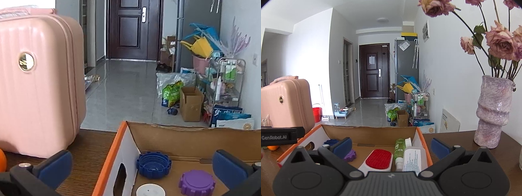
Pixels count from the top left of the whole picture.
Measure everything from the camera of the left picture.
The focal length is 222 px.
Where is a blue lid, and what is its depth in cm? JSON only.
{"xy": [153, 164], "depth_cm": 33.0}
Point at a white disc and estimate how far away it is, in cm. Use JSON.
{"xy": [150, 194], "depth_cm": 28.4}
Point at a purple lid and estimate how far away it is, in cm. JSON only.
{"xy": [197, 183], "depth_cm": 29.3}
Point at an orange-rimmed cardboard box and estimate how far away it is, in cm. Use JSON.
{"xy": [112, 161], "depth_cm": 26.2}
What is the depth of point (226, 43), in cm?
234.5
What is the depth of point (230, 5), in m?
2.189
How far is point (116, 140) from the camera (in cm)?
30.0
